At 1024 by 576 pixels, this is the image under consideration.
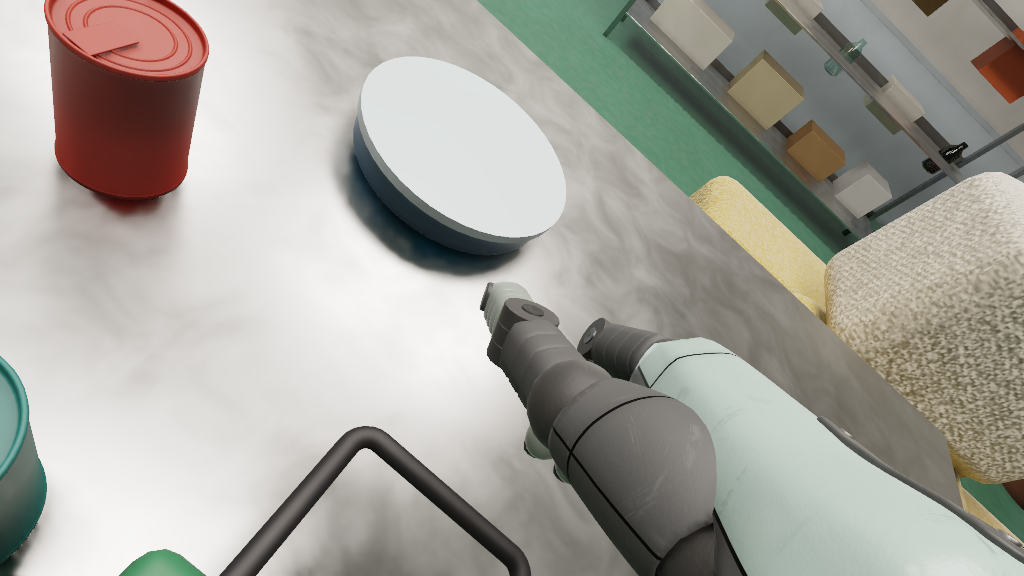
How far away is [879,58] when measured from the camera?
3772mm

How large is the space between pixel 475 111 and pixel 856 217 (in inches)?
147.23

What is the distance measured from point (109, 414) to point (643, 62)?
355.6cm

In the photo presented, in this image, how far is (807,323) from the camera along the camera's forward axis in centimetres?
68.5

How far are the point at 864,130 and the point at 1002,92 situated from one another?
52.18 inches

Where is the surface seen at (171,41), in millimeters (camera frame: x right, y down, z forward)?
(-164, -118, 258)

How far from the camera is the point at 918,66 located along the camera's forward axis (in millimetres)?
3713

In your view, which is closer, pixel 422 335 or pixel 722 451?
pixel 722 451

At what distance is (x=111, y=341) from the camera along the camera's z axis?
0.842ft

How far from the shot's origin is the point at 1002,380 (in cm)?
96.5

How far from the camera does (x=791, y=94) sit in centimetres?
317.8

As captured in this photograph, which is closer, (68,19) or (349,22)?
(68,19)

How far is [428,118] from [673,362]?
0.345 meters

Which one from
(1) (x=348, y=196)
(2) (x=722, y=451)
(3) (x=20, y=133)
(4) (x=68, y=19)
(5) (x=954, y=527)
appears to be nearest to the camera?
(5) (x=954, y=527)

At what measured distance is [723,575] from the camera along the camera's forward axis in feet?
0.254

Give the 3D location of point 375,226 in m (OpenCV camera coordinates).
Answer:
(-0.097, -0.044, 0.381)

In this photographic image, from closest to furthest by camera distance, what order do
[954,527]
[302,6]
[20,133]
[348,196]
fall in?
[954,527], [20,133], [348,196], [302,6]

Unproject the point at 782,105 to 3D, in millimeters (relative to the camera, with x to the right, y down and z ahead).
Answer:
(1629, -1099, 3230)

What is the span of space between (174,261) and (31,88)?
0.127 meters

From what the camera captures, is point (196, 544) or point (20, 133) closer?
point (196, 544)

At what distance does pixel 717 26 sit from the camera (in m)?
3.100

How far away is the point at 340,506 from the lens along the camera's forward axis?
27.4 cm
